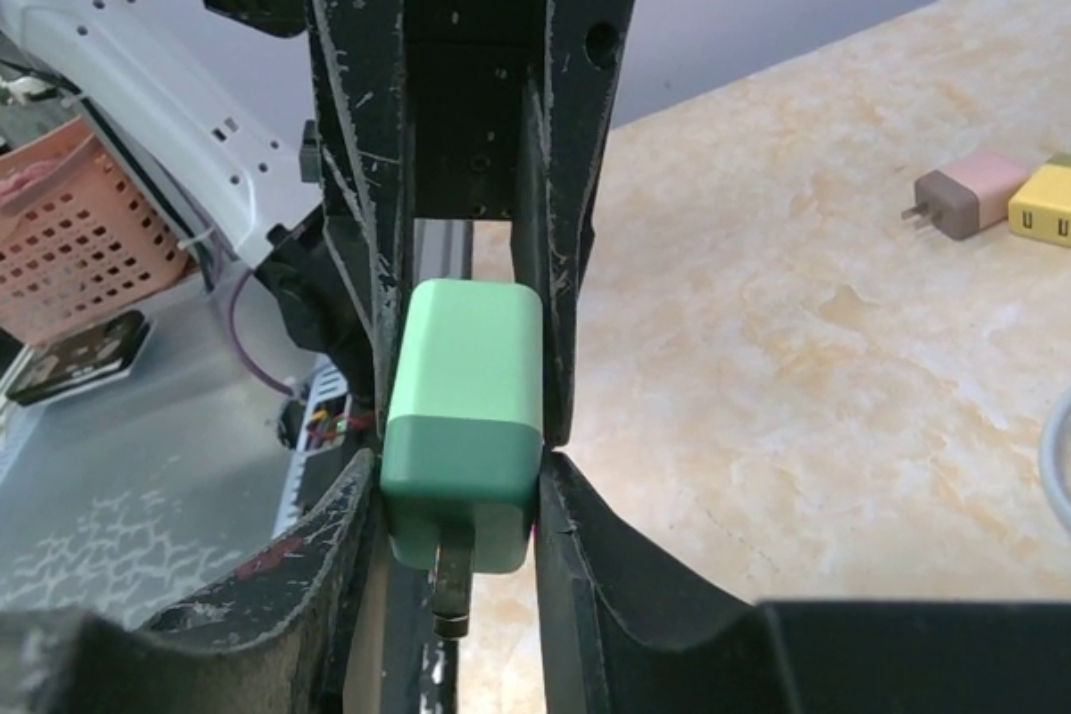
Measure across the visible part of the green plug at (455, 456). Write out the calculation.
Physical span ≈ 2.6 cm
Edges: (384, 449), (538, 466)
Span in the image = √((538 - 384)² + (466 - 449)²) = 155 px
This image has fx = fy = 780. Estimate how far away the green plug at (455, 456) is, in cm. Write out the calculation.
Depth = focal length × physical span / span in the image = 780 × 2.6 / 155 = 13.1 cm
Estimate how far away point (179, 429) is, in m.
0.66
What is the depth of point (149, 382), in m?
0.74
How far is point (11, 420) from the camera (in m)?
0.82
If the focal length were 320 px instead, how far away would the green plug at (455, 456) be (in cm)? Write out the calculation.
Depth = focal length × physical span / span in the image = 320 × 2.6 / 155 = 5.4 cm
